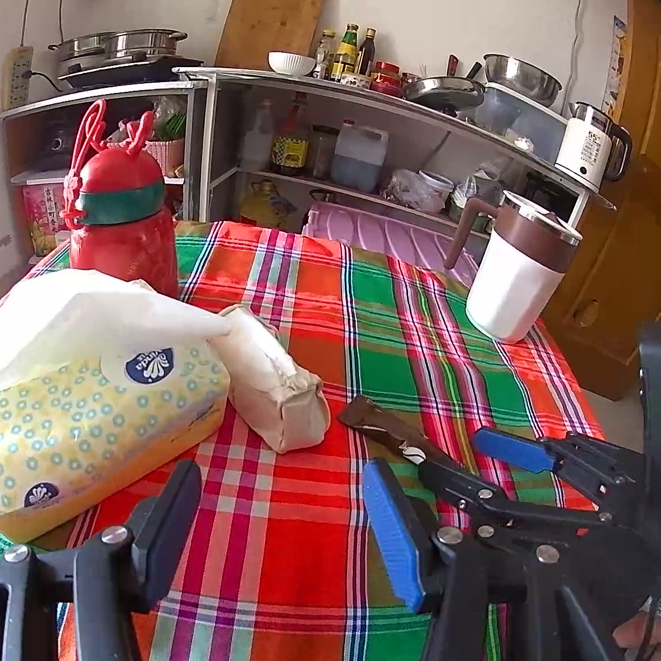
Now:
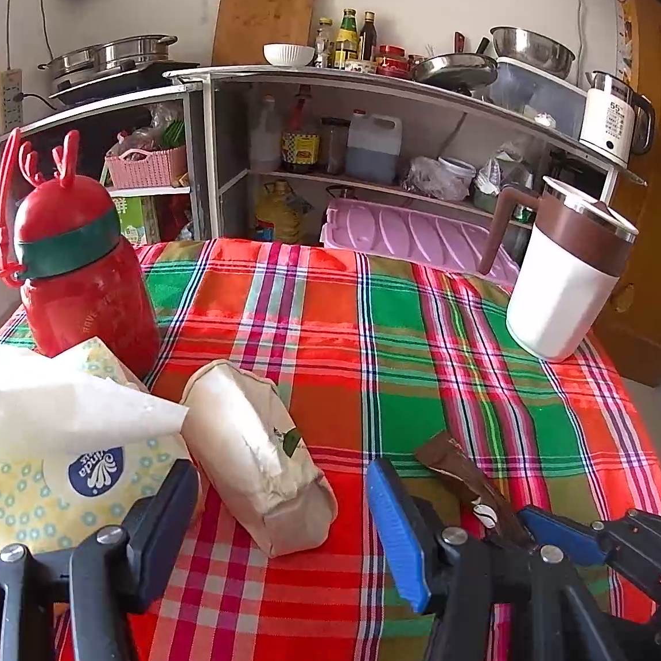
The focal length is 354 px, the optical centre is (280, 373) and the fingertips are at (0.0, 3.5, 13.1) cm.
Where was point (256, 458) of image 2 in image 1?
[274, 365]
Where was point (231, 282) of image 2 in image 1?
[237, 256]
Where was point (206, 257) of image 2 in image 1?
[215, 235]
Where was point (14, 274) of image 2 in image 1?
[75, 219]
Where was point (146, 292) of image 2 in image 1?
[176, 252]
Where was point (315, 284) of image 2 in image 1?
[306, 264]
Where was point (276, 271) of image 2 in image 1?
[275, 251]
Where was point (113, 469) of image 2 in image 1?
[166, 364]
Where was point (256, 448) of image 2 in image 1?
[275, 358]
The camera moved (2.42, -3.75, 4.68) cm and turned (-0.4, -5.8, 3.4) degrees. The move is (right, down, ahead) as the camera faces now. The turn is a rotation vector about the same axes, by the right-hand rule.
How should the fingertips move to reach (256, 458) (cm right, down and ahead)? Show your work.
Same point in image 1: (274, 365)
Lens distortion: small
Corrected for the turn = (274, 365) rotated by (0.4, 5.8, -3.4) degrees = (309, 362)
Parallax in y = 362 − 458 = -96 px
Pixels from centre = 362 − 373 = -11 px
Depth = (focal length × move down − pixels from centre × move ahead) / parallax = (354 × (-3.75) − (-11) × 4.68) / (-96) = (-1327.5 − (-51.48)) / (-96) = -1276.02 / (-96) = 13.3 cm
Right of the camera = (x − centre x) × depth / focal length = (256 − 280) × 13.3 / 354 = -0.9 cm
Down from the camera = (y − centre y) × depth / focal length = (458 − 373) × 13.3 / 354 = 3.2 cm
Offset = (right, down, depth) − fingertips = (-0.9, 3.2, 13.3) − (0.0, 3.5, 13.1) = (-0.9, -0.3, 0.2) cm
Between the fingers? yes
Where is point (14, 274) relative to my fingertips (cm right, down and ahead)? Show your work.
Same point in image 1: (75, 219)
Lens distortion: too large to triangulate
Depth by eye ≈ 14.0 cm
Right of the camera ≈ -13.8 cm
Down from the camera ≈ -5.2 cm
Offset = (right, down, depth) − fingertips = (-13.8, -5.2, 14.0) − (0.0, 3.5, 13.1) = (-13.8, -8.7, 0.9) cm
Between the fingers? no
